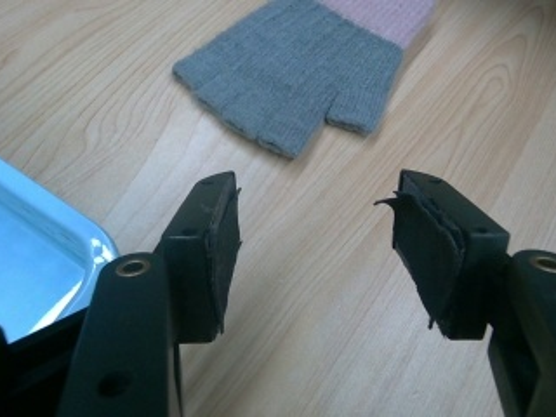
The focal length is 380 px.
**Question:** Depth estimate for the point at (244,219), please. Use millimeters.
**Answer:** Roughly 189 mm

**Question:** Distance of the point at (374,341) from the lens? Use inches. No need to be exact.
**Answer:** Roughly 7 in

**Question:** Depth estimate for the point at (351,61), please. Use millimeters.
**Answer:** Roughly 227 mm

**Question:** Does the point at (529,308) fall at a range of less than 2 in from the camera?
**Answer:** No

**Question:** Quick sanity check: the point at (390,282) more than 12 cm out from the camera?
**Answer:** Yes

